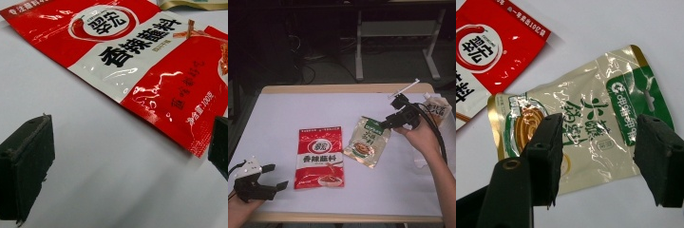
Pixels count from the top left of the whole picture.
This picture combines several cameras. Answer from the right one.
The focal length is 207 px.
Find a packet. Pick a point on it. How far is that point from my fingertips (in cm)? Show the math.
Where the fingertips would meet: at (595, 126), depth ≈ 11.2 cm
Packet: at (592, 128), depth ≈ 20.7 cm
Forward = object depth - fingertip depth = 20.7 - 11.2 = 9.5 cm
Right of the fingertips ≈ 0.4 cm
Down from the fingertips ≈ 0.8 cm
Straight-line distance = √(forward² + right² + down²) = √(9.5² + 0.4² + 0.8²) = 9.5 cm
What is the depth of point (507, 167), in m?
0.07
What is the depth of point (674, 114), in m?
0.21
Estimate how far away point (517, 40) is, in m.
0.26
